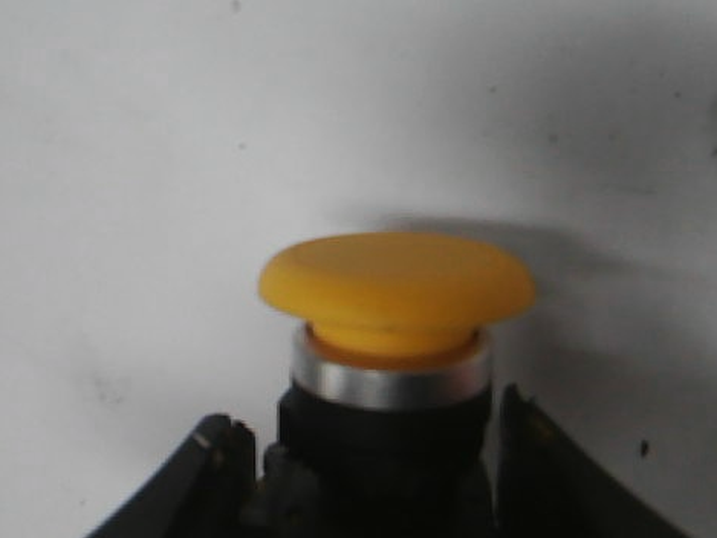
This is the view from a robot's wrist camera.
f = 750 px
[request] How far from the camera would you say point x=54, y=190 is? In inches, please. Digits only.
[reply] 6.2
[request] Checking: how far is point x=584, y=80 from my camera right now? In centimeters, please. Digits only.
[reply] 12.9
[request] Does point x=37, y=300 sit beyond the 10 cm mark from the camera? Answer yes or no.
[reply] Yes.
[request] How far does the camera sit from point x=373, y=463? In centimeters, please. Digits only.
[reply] 9.9
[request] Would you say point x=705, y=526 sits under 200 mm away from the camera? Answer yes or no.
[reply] Yes.
